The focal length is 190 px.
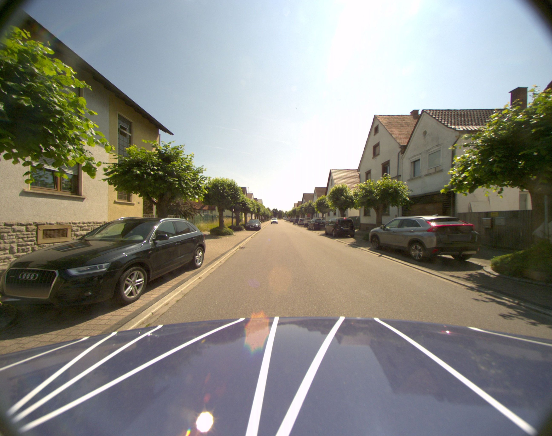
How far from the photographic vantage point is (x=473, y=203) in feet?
36.0

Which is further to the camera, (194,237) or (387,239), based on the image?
(387,239)

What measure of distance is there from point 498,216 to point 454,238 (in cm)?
539

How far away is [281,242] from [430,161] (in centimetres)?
1136

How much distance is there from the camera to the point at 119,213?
9684 mm

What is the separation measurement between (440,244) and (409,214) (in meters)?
10.1

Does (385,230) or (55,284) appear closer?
(55,284)

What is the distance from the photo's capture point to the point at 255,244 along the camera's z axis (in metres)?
12.5

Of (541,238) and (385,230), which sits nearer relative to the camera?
(541,238)

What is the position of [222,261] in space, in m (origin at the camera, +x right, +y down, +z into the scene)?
(-2.18, 1.65, 7.74)

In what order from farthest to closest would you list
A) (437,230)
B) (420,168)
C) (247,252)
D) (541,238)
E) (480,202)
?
(420,168)
(480,202)
(247,252)
(437,230)
(541,238)

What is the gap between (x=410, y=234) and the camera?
723 cm

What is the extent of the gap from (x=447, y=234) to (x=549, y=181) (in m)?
2.39

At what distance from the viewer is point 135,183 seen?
669cm

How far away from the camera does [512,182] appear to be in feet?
17.4

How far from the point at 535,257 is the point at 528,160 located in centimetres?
238

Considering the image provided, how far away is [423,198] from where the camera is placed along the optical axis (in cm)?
1346

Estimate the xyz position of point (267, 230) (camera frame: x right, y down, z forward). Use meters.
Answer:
(-1.26, 1.35, 26.42)

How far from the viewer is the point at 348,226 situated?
1547cm

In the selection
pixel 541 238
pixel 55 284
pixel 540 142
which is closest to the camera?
pixel 55 284

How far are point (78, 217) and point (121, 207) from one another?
2174mm

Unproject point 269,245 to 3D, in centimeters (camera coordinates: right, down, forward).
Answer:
(-50, 155, 1210)

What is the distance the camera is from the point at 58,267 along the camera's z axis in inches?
119
